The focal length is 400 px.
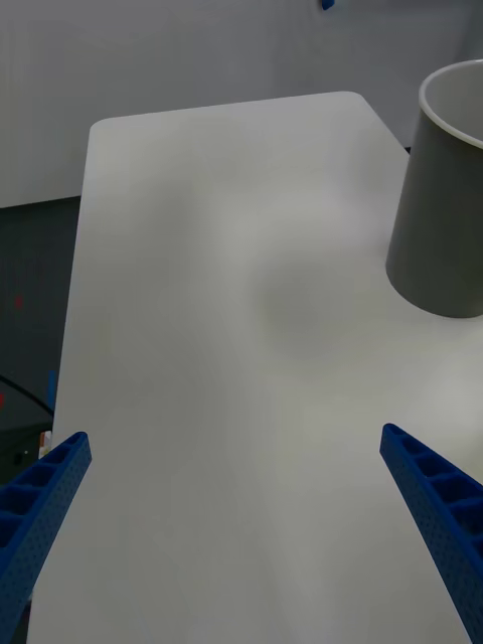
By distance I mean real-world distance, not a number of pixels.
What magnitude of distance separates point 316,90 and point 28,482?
77.98 inches

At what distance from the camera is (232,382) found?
456 mm

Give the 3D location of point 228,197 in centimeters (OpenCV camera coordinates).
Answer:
(-1.4, -21.6, 67.2)

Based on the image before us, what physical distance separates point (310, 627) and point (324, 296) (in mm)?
366

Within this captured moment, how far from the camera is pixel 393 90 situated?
1834 millimetres

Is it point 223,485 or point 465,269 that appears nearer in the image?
point 223,485

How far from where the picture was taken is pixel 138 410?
429 mm

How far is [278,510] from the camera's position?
1.232ft

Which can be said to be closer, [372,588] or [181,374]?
[372,588]

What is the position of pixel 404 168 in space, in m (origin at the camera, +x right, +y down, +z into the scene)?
(0.310, -0.292, 0.731)

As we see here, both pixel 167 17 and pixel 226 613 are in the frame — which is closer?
pixel 226 613

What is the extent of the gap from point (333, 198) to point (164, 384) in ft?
1.422

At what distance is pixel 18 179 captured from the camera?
66.02 inches

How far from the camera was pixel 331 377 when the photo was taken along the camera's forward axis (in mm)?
466

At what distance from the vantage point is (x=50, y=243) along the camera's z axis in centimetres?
167.2

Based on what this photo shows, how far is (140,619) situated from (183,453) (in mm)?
140

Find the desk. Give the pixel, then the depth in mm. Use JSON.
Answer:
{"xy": [222, 303], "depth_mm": 527}

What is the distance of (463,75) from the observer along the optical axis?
1.503 ft
